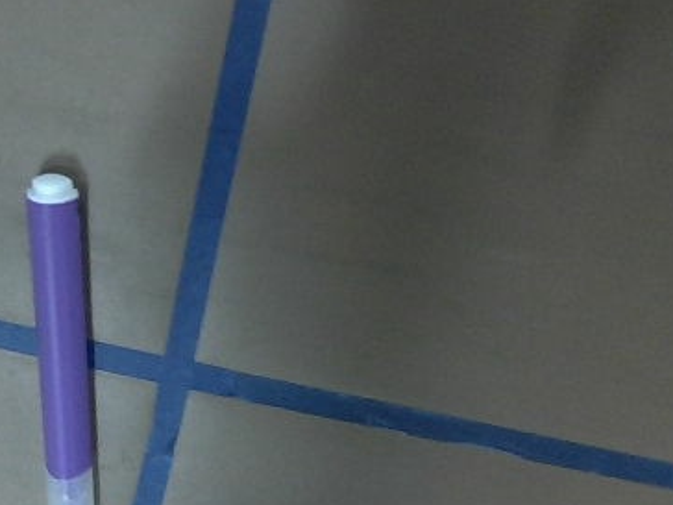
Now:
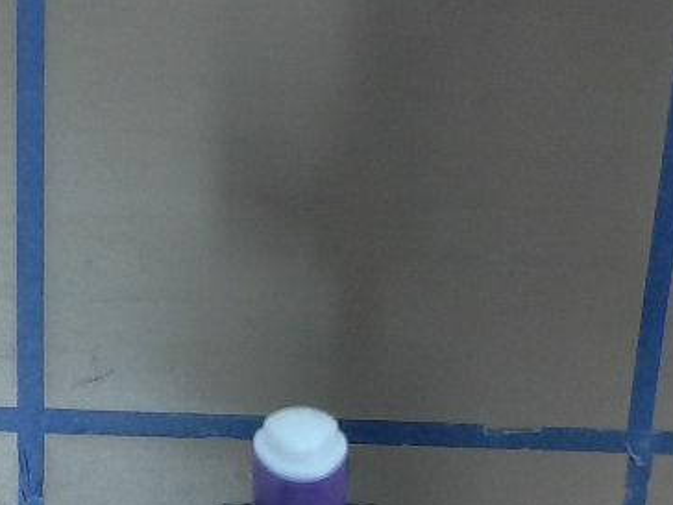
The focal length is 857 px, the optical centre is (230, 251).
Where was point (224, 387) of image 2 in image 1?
[409, 376]
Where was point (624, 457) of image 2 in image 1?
out of view
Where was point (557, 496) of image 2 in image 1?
out of view
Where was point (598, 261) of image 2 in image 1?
out of view
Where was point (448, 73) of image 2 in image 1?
out of view
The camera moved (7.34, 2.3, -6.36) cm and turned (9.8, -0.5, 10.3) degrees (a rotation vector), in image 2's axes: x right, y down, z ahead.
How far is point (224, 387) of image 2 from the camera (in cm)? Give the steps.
Same point in image 1: (409, 376)
Lens distortion: small
With the camera's turn undone = (409, 376) rotated by (-9.8, 0.5, -10.3) degrees = (457, 494)
Shift in x = 457 − 224 = 233 px
Pixels from centre = 457 − 230 = 227 px
Depth = (focal length × move right − pixels from centre × move ahead) ÷ shift = (857 × 7.34 − 227 × (-6.36)) ÷ 233 = (6290.38 − (-1443.72)) ÷ 233 = 7734.1 ÷ 233 = 33.2 cm
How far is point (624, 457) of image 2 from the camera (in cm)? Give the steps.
Same point in image 1: out of view, so can't triangulate
Depth ≈ 34.2 cm
